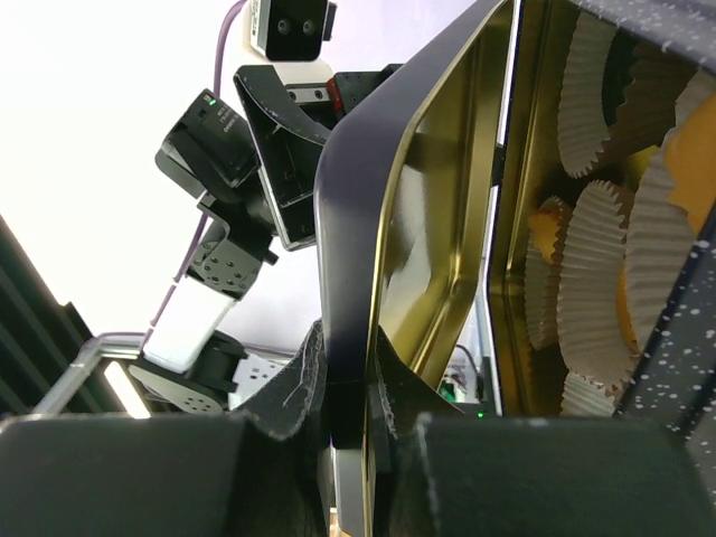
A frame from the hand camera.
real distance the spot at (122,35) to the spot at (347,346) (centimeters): 71.6
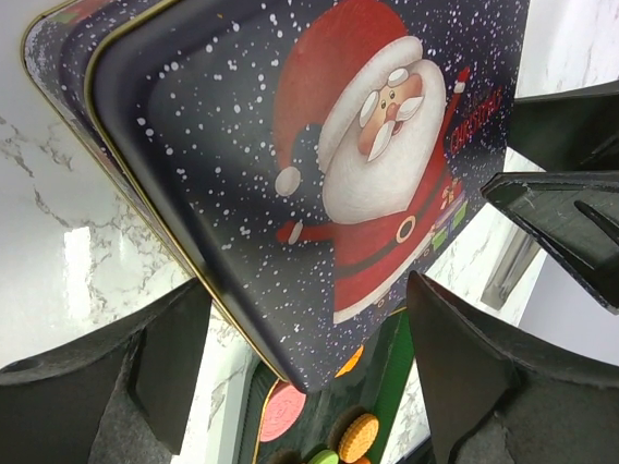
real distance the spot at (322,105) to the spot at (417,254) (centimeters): 10.8
